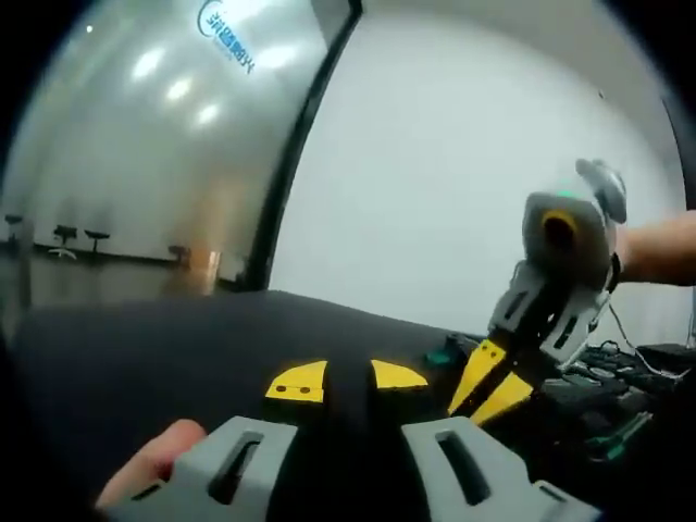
<question>Please report the distance between the lens and the spot at 396,179. Use cm. Format: JSON</question>
<answer>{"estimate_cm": 64.5}</answer>
<question>The spot at 310,381 and the spot at 333,139: how much farther off is the second one? Use cm. Format: JSON</question>
<answer>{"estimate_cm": 60.0}</answer>
<question>How far back from the lens is the spot at 305,100? Use cm. Format: JSON</question>
<answer>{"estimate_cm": 65.7}</answer>
